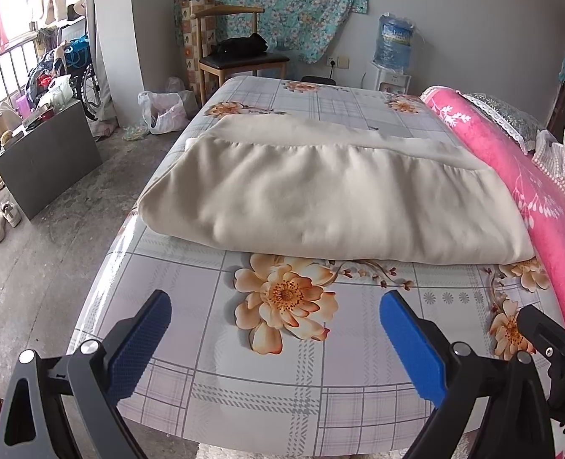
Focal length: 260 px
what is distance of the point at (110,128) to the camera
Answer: ~1364 millimetres
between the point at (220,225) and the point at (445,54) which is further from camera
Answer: the point at (445,54)
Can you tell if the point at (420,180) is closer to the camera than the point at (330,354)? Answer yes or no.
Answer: no
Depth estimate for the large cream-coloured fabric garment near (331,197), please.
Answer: ~282 millimetres
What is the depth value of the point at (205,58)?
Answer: ~1145 millimetres
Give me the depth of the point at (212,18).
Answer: ~1268 millimetres
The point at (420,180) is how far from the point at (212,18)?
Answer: ~1787 millimetres
